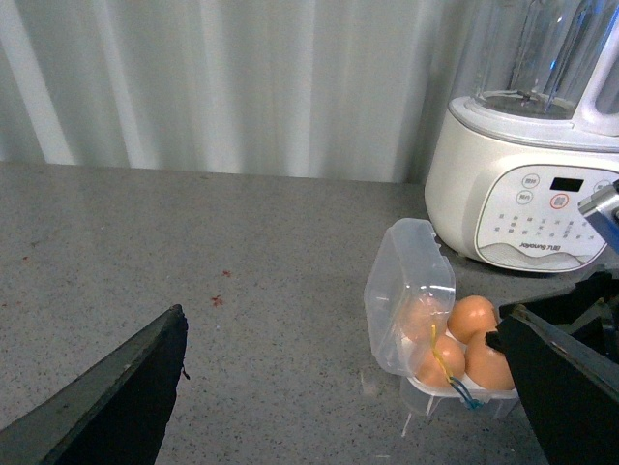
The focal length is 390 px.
- direct distance the spot at pixel (47, 48)–the box near (416, 292) (centimetres): 68.9
- depth at the box near (416, 292) (centimetres): 25.7
- the spot at pixel (47, 48) distance to camera (centimetres): 60.9
- nearer the camera, the spot at pixel (336, 124) or the spot at pixel (462, 301): spot at pixel (462, 301)
- 3D dist the spot at pixel (422, 446) to the spot at pixel (179, 137) (centimetres): 59.7
- the spot at pixel (462, 301)–the spot at pixel (336, 124) distance (centimetres): 39.5
